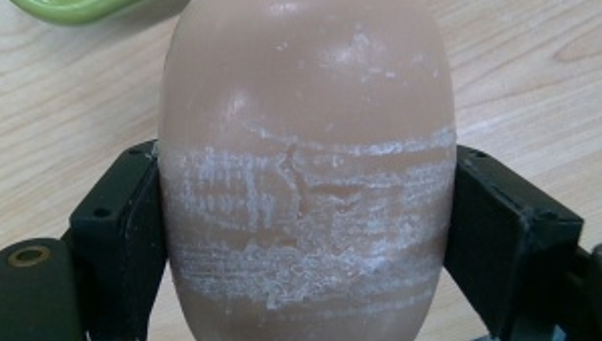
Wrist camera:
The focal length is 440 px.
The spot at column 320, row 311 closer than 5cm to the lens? No.
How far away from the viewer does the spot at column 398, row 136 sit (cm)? Maybe 6.8cm.
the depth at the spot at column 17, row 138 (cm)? Looks like 15.9cm.
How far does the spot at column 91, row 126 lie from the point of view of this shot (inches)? I'd estimate 6.4in.
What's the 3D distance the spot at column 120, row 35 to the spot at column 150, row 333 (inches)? Looks like 5.5in.
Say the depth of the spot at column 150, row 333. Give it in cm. Its depth is about 20.5cm.
